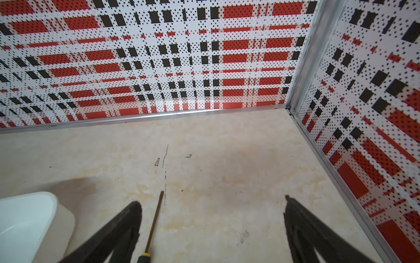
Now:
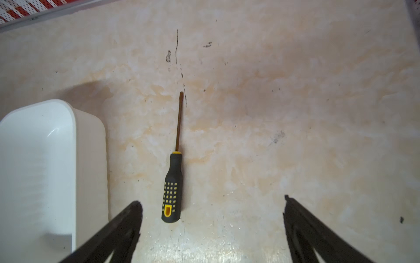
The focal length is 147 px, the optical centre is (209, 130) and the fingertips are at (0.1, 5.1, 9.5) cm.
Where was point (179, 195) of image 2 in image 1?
out of view
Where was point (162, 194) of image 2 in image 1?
out of view
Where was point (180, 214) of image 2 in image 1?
out of view
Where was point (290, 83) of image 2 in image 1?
[248, 187]
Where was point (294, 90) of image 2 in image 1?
[252, 194]
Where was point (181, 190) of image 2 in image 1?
out of view
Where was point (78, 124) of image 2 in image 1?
[55, 217]
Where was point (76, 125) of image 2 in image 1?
[54, 217]
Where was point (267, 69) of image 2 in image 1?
[231, 176]
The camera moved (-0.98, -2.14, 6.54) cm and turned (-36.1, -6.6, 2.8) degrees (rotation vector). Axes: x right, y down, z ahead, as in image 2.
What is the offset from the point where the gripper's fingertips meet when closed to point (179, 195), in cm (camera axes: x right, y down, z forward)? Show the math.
In image 1: out of view, so can't triangulate
Estimated depth ≈ 22.3 cm
Right of the camera ≈ -4.6 cm
Down from the camera ≈ 9.1 cm
From the fingertips = (right, down, depth) − fingertips = (-4.6, 9.1, 22.3) − (0.1, 5.1, 9.5) = (-4.7, 4.0, 12.8) cm
Would closing now pinch that exact spot? no
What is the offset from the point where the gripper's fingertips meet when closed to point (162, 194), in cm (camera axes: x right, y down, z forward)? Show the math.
In image 1: out of view, so can't triangulate
Estimated depth ≈ 24.2 cm
Right of the camera ≈ -7.8 cm
Down from the camera ≈ 9.9 cm
From the fingertips = (right, down, depth) − fingertips = (-7.8, 9.9, 24.2) − (0.1, 5.1, 9.5) = (-7.9, 4.8, 14.7) cm
Would closing now pinch that exact spot? no
